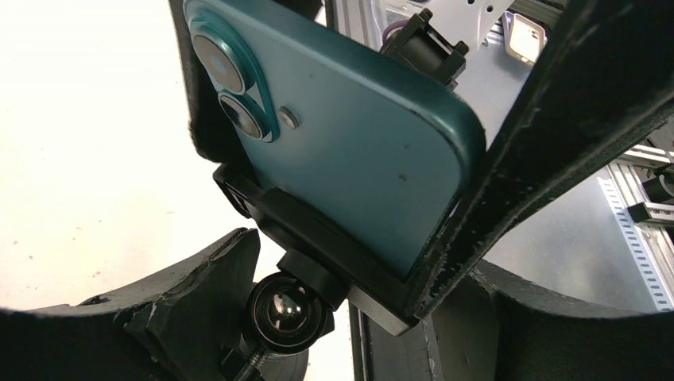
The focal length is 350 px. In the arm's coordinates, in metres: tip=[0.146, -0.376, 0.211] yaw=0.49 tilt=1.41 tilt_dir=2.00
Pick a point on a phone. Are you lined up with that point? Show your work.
Phone: at (361, 136)
Spot straight below the gripper: (263, 315)
Gap right in the image ≈ -0.026 m (as if seen from straight overhead; perspective puts the point's pixel right of the landing spot)
Gap up in the image ≈ -0.015 m (as if seen from straight overhead; perspective puts the point's pixel above the landing spot)
Image right, in the arm's axes = (cos(yaw), sin(yaw)) = (cos(0.49), sin(0.49)) = (0.882, 0.471)
Image up, in the arm's axes = (-sin(yaw), cos(yaw)) = (-0.471, 0.882)
Move = gap right * image right + gap up * image up = -0.026 * (0.882, 0.471) + (-0.015) * (-0.471, 0.882) = (-0.016, -0.025) m
Target = tip + move = (0.146, -0.376) + (-0.016, -0.025) = (0.130, -0.401) m
Distance to move = sqrt((-0.016)^2 + (-0.025)^2) = 0.030 m
Lined up (within 0.02 m)? 0.030 >= 0.02, so no
